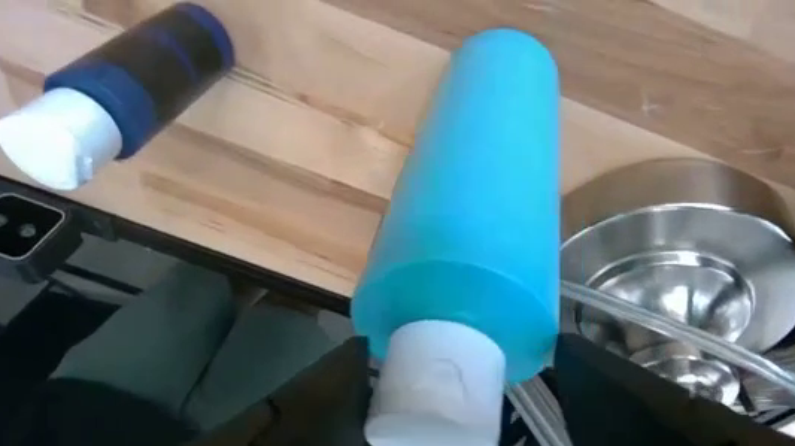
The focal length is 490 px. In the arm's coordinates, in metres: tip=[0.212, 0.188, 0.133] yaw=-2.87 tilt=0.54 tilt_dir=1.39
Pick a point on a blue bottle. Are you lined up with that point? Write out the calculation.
Blue bottle: at (455, 303)
Where the gripper would land: (471, 350)
Offset right in the picture ≈ -0.005 m
Offset up in the picture ≈ 0.017 m
Picture right, in the arm's axes = (cos(yaw), sin(yaw)) = (cos(-2.87), sin(-2.87)) = (-0.963, -0.268)
Picture up, in the arm's axes = (-sin(yaw), cos(yaw)) = (0.268, -0.963)
Move = offset right · picture right + offset up · picture up = -0.005 · (-0.963, -0.268) + 0.017 · (0.268, -0.963) = (0.009, -0.015) m
New position = tip + move = (0.212, 0.188) + (0.009, -0.015) = (0.221, 0.173) m
Distance to move = √(0.009² + (-0.015)²) = 0.017 m
Lined up (within 0.02 m)? 0.017 < 0.02, so yes
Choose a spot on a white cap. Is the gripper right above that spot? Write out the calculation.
White cap: at (433, 427)
Where the gripper would land: (471, 350)
Offset right in the picture ≈ -0.003 m
Offset up in the picture ≈ 0.011 m (measured in the arm's xy plane; from this camera angle, the point appears below the landing spot)
Picture right, in the arm's axes = (cos(yaw), sin(yaw)) = (cos(-2.87), sin(-2.87)) = (-0.963, -0.268)
Picture up, in the arm's axes = (-sin(yaw), cos(yaw)) = (0.268, -0.963)
Move = offset right · picture right + offset up · picture up = -0.003 · (-0.963, -0.268) + 0.011 · (0.268, -0.963) = (0.006, -0.010) m
New position = tip + move = (0.212, 0.188) + (0.006, -0.010) = (0.218, 0.178) m
Distance to move = √(0.006² + (-0.010)²) = 0.012 m
Lined up (within 0.02 m)? 0.012 < 0.02, so yes
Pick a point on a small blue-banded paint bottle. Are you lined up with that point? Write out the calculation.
Small blue-banded paint bottle: at (127, 87)
Where the gripper would land: (471, 350)
Offset right in the picture ≈ -0.133 m
Offset up in the picture ≈ 0.013 m
Picture right, in the arm's axes = (cos(yaw), sin(yaw)) = (cos(-2.87), sin(-2.87)) = (-0.963, -0.268)
Picture up, in the arm's axes = (-sin(yaw), cos(yaw)) = (0.268, -0.963)
Move = offset right · picture right + offset up · picture up = -0.133 · (-0.963, -0.268) + 0.013 · (0.268, -0.963) = (0.132, 0.023) m
New position = tip + move = (0.212, 0.188) + (0.132, 0.023) = (0.344, 0.211) m
Distance to move = √(0.132² + 0.023²) = 0.134 m
Lined up (within 0.02 m)? 0.134 ≥ 0.02, so no
